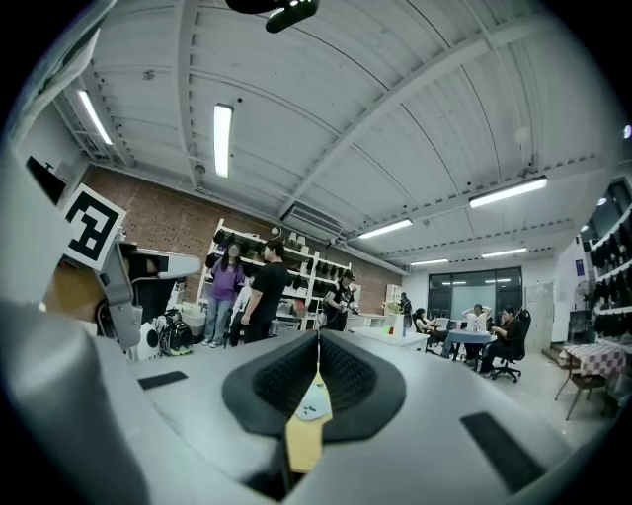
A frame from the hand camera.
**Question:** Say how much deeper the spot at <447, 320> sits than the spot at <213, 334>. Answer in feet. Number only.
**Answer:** 5.3

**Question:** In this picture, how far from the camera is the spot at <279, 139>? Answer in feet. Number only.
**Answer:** 5.5

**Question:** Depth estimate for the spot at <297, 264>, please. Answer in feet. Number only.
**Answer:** 11.8

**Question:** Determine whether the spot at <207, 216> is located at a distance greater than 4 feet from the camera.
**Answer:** yes

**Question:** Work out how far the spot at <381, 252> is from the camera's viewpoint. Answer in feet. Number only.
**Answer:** 16.3

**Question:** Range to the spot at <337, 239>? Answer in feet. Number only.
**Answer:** 12.6

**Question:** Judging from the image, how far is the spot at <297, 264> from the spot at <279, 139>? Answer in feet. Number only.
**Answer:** 8.6

